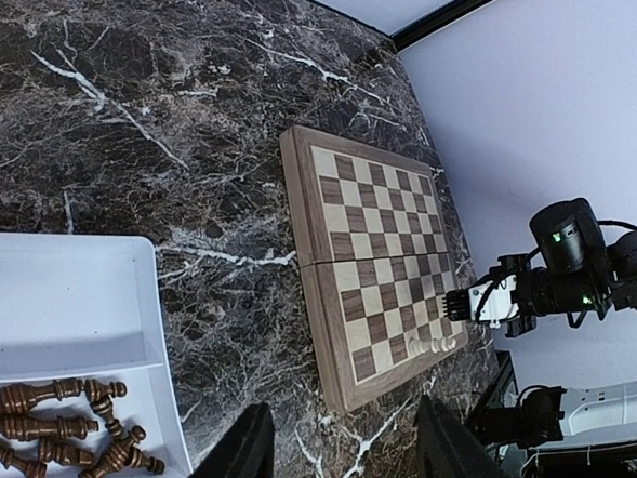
Question: How far off is the chessboard at (375,263) from the hand's fingertips? Tell me briefly.
Answer: Looks like 31.1 centimetres.

Question: How far forward until the jaws are level with the white tray at (80,307)? Tell me briefly.
Answer: Estimated 9.4 centimetres.

Question: how far is the white tray at (80,307) off the gripper centerline, left or right? Tell me briefly.
Answer: 16.9 centimetres left.

